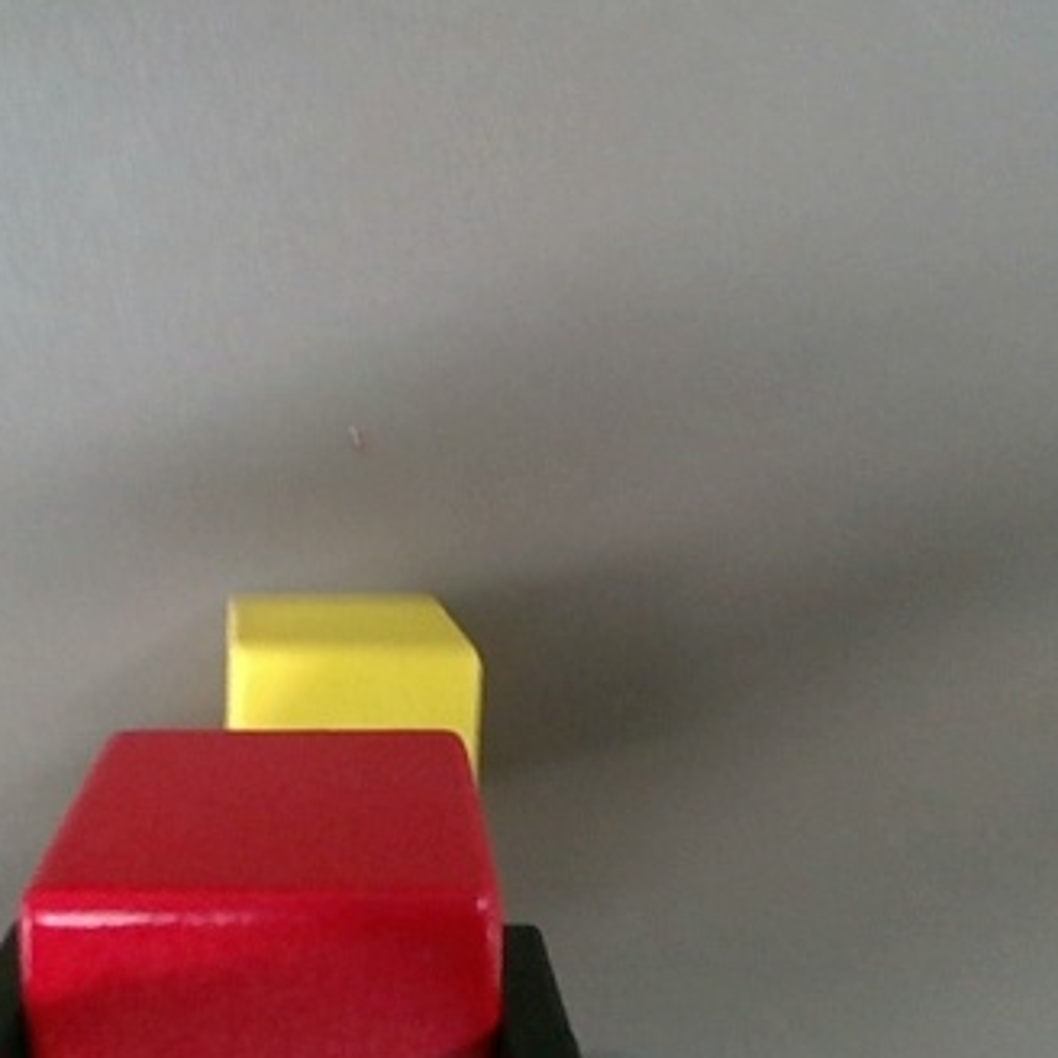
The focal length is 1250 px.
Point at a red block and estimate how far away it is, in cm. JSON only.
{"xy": [259, 924], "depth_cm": 13.3}
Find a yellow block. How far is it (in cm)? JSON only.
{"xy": [317, 662], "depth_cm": 25.5}
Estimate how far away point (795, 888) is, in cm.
31.8
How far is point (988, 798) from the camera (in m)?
0.320
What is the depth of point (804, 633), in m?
0.308
